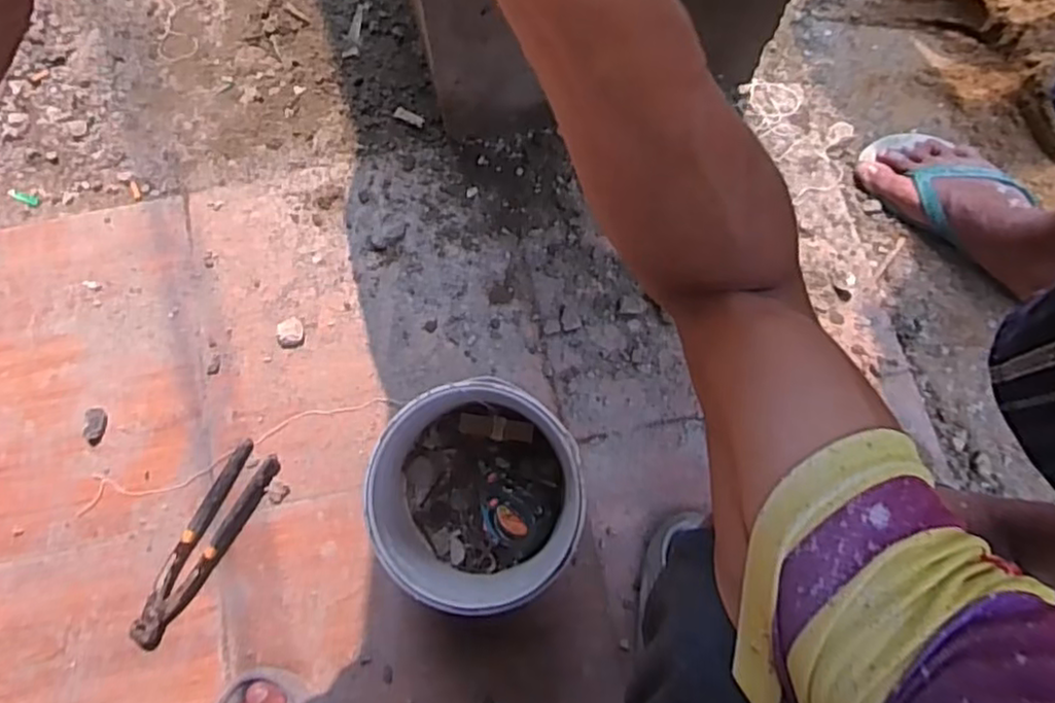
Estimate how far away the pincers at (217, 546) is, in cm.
73.7
